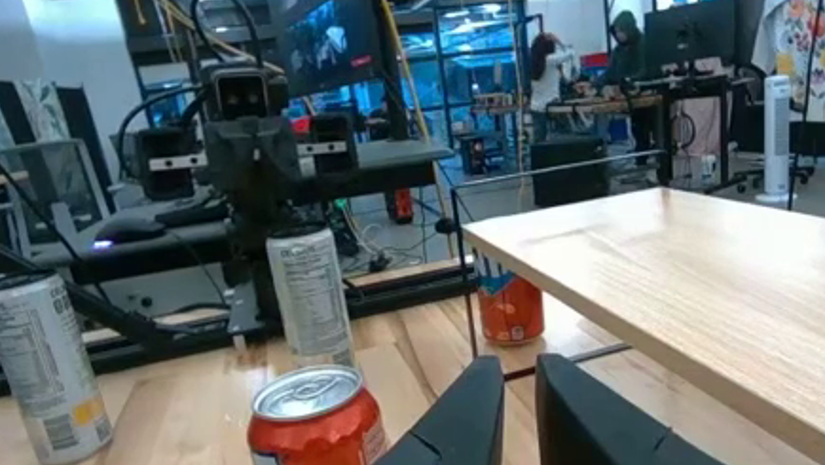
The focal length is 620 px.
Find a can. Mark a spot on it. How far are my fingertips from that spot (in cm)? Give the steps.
Where the fingertips would meet: pixel (525, 378), depth ≈ 10.9 cm
Can: pixel (25, 298), depth ≈ 46.4 cm
Forward = object depth − fingertip depth = 46.4 − 10.9 = 35.5 cm
Right of the fingertips ≈ -34.5 cm
Down from the fingertips ≈ 0.1 cm
Total distance = √(forward² + right² + down²) = √(35.5² + (-34.5)² + 0.1²) = 49.5 cm
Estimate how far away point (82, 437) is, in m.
0.51
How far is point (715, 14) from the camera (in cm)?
437.9
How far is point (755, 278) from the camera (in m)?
0.31
